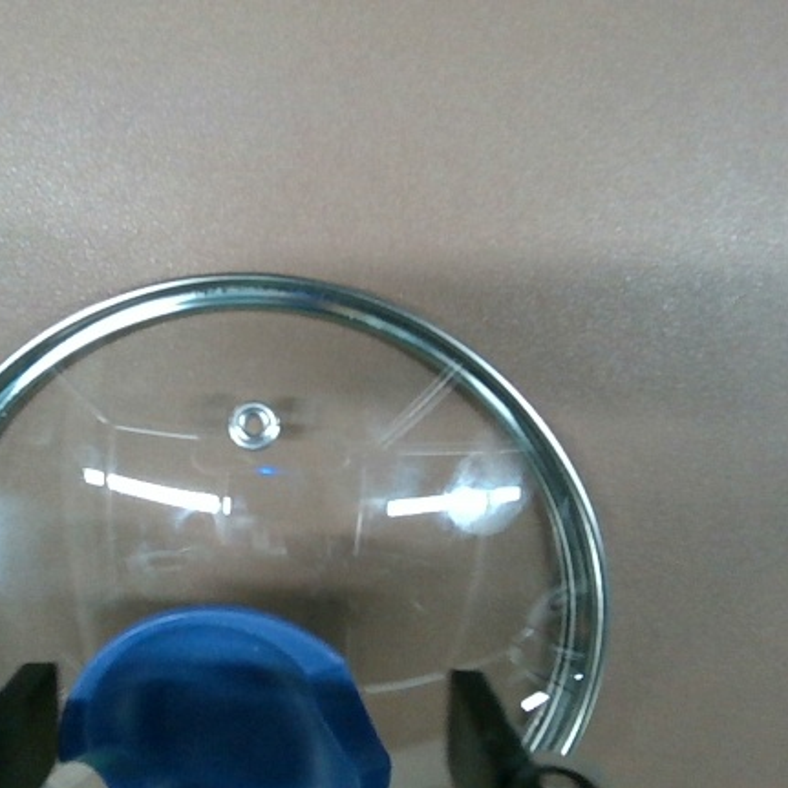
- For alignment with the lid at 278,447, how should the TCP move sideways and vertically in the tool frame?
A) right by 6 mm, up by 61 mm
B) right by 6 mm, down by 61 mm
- A
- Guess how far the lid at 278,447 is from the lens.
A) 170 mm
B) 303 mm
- A
